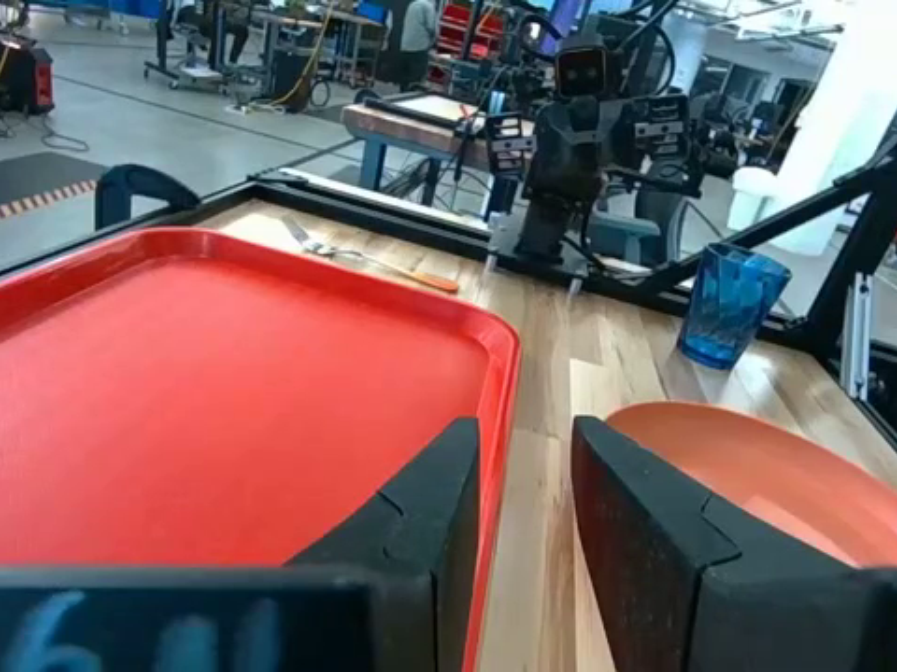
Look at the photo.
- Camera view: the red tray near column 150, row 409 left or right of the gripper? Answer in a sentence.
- The red tray near column 150, row 409 is positioned to the gripper's left.
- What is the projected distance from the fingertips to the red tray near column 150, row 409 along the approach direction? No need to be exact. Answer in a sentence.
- The fingertips would draw level with the red tray near column 150, row 409 after a forward move of 9 inches.
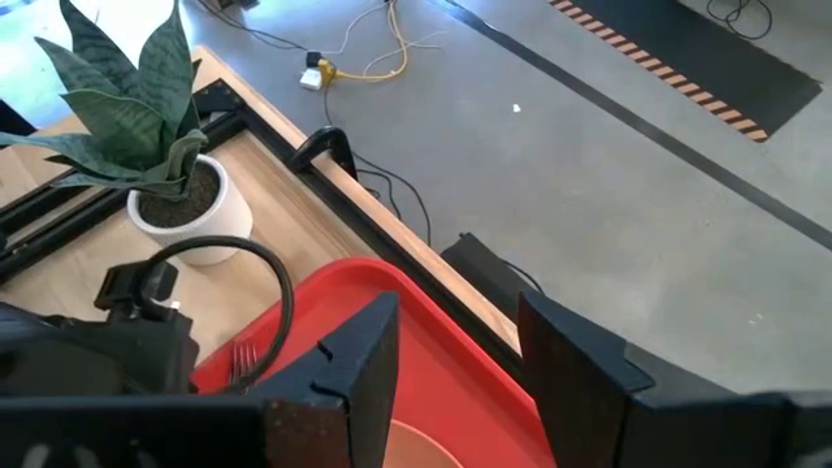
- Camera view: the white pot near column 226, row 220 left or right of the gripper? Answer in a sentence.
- The white pot near column 226, row 220 is positioned to the gripper's left.
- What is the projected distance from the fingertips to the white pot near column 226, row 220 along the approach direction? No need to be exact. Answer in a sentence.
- The fingertips would draw level with the white pot near column 226, row 220 after a forward move of 12 inches.
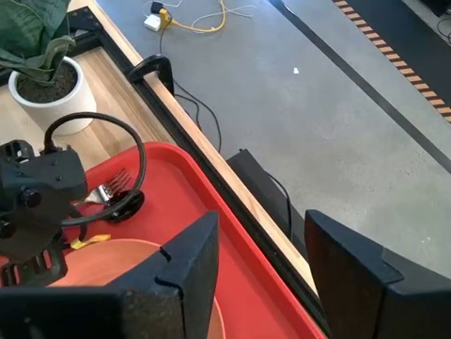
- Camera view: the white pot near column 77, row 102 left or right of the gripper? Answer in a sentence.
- The white pot near column 77, row 102 is positioned to the gripper's left.
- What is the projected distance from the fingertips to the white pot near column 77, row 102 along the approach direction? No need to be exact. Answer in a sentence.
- The fingertips would draw level with the white pot near column 77, row 102 after a forward move of 13 inches.
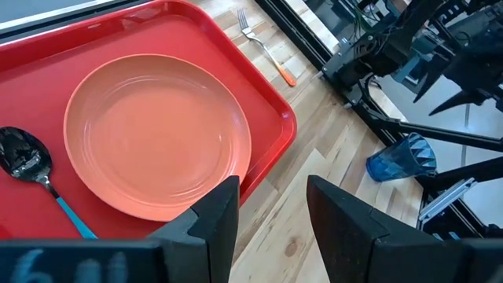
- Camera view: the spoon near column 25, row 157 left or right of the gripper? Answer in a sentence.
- The spoon near column 25, row 157 is positioned to the gripper's left.
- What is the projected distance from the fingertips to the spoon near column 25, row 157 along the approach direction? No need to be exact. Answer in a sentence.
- The fingertips would draw level with the spoon near column 25, row 157 after a forward move of 6 inches.
